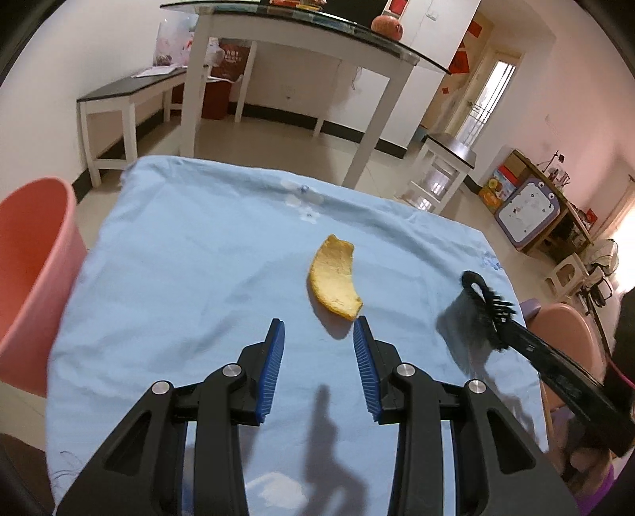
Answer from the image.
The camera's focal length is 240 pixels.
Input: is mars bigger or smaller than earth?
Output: mars is smaller, with about half of earth's diameter.
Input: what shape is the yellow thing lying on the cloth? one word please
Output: curved
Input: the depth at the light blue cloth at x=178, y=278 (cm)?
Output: 16.2
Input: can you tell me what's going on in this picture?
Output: a black two-fingered gripper is held over a light blue cloth with a curved yellow piece on it, while a hand at the right holds a black tool and a room with white furniture is behind.
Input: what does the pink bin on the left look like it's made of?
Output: it looks like it's made of plastic.
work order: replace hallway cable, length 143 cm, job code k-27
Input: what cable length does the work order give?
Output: the work order gives a cable length of 143 cm.
